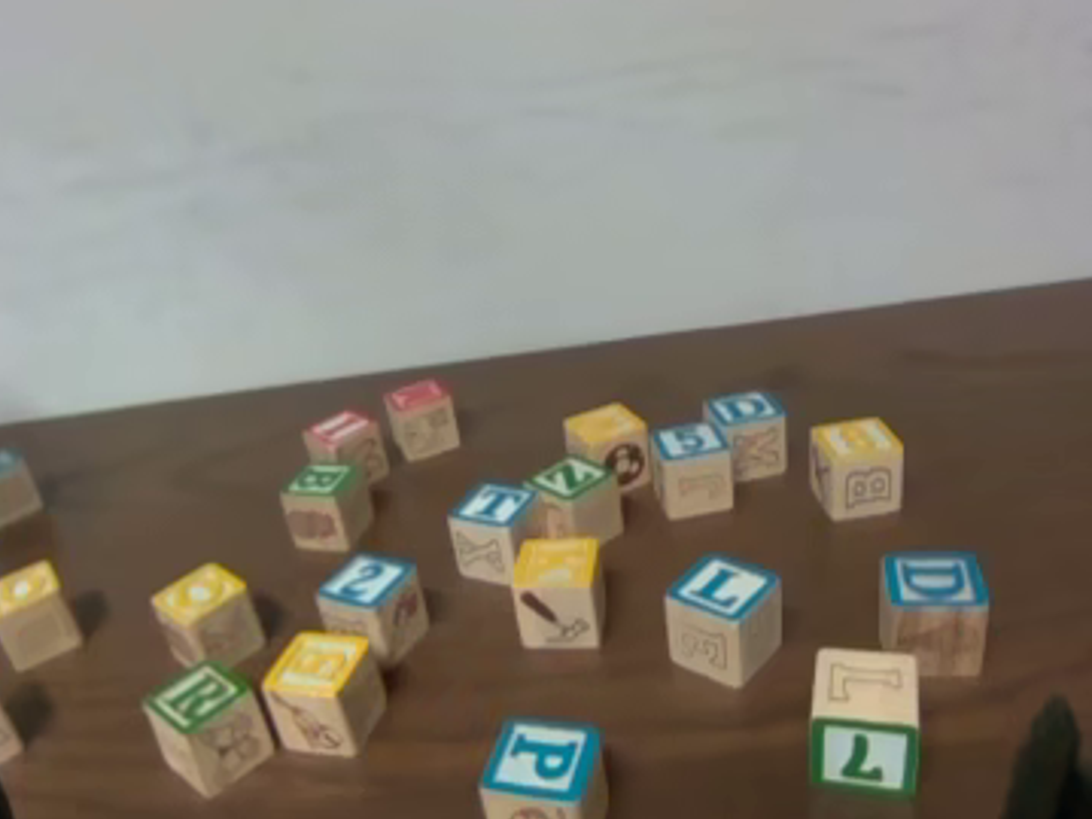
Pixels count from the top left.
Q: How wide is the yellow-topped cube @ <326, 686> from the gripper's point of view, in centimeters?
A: About 4.1 cm.
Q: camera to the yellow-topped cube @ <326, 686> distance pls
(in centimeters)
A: Somewhere near 33.2 cm.
